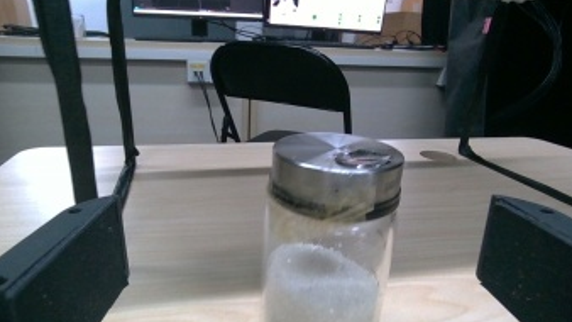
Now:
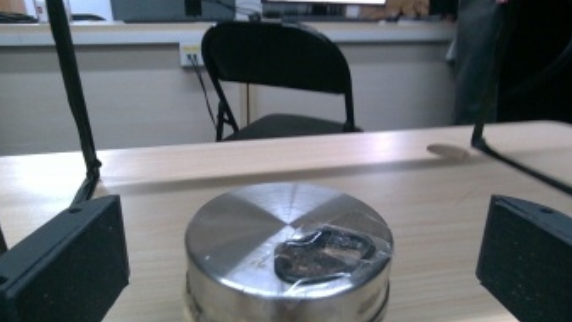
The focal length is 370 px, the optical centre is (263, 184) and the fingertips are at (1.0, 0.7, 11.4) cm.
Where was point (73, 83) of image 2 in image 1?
[121, 79]
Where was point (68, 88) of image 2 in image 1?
[116, 83]
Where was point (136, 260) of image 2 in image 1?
[181, 223]
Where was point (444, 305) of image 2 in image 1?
[435, 259]
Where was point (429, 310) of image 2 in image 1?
[423, 262]
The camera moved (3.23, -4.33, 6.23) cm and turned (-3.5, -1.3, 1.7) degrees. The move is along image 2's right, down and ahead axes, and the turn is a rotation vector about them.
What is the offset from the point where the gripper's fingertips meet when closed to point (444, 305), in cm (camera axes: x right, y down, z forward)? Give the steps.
Match in image 1: (435, 259)
Lens distortion: small
Corrected for the turn = (435, 259) rotated by (3.5, 1.3, -1.7) degrees = (445, 231)
Shift in y = 231 - 305 = -74 px
Pixels from centre = 231 - 184 = 47 px
Depth = (focal length * move down - pixels from centre * move ahead) / shift = (370 * (-4.33) - 47 * 6.23) / (-74) = (-1602.1 - 292.81) / (-74) = -1894.91 / (-74) = 25.6 cm
Right of the camera ~ 12.6 cm
Down from the camera ~ 8.5 cm
Offset = (right, down, depth) - fingertips = (12.6, 8.5, 25.6) - (1.0, 0.7, 11.4) = (11.6, 7.8, 14.2) cm
Between the fingers? no
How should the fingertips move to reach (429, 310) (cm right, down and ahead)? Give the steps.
Match in image 1: (423, 262)
Lens distortion: small
Corrected for the turn = (423, 262) rotated by (3.5, 1.3, -1.7) degrees = (433, 234)
Shift in y = 234 - 310 = -76 px
Pixels from centre = 234 - 184 = 50 px
Depth = (focal length * move down - pixels from centre * move ahead) / shift = (370 * (-4.33) - 50 * 6.23) / (-76) = (-1602.1 - 311.5) / (-76) = -1913.6 / (-76) = 25.2 cm
Right of the camera ~ 11.3 cm
Down from the camera ~ 8.7 cm
Offset = (right, down, depth) - fingertips = (11.3, 8.7, 25.2) - (1.0, 0.7, 11.4) = (10.3, 8.0, 13.8) cm
Between the fingers? no
